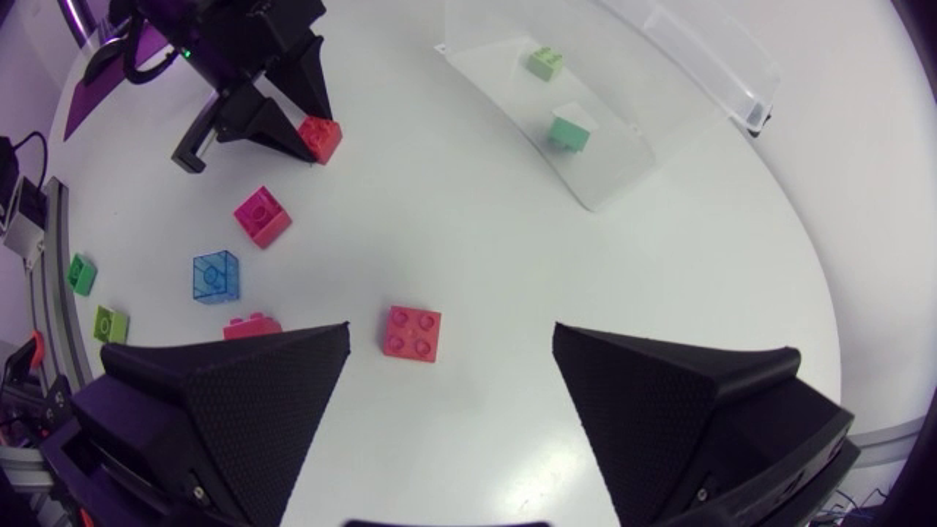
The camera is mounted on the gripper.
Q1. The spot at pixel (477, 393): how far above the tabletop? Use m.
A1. 0.000 m

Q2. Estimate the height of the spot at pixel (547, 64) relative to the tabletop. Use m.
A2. 0.020 m

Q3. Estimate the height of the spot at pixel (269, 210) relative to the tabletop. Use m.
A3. 0.017 m

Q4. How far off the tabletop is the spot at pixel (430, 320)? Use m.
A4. 0.019 m

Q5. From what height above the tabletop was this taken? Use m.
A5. 0.222 m

